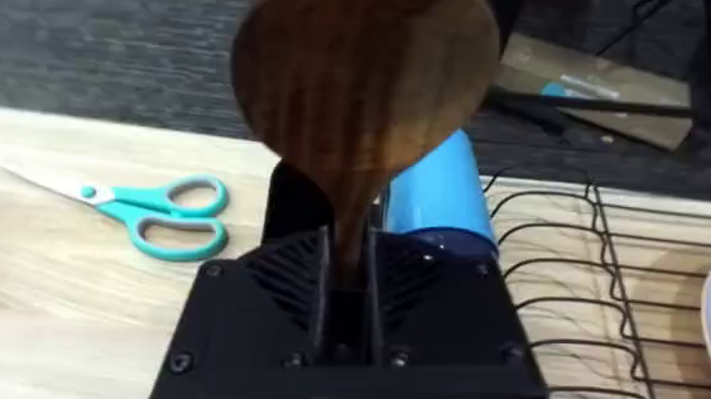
the rack at (603, 291) camera range (centimeters):
36
point (580, 133) distance to camera (centimeters):
160
point (262, 182) depth value (centimeters):
39
point (212, 114) or point (148, 318) in front:
point (148, 318)
farther from viewpoint point (525, 203) vs point (688, 172):
point (688, 172)
